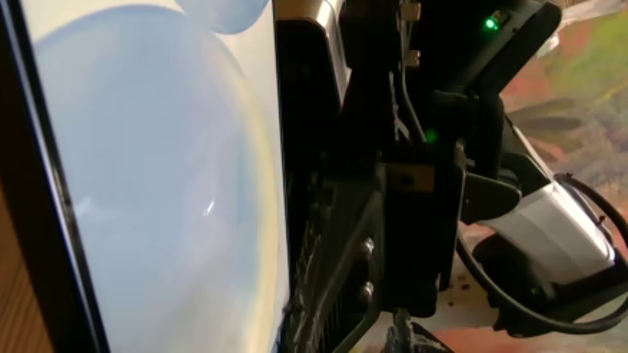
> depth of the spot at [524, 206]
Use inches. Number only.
12.7
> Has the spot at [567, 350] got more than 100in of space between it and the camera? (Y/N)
N
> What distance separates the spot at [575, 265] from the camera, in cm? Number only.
39.9
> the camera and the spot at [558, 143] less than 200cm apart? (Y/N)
Y
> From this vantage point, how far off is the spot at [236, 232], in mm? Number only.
94
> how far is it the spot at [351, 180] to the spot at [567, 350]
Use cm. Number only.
185.2
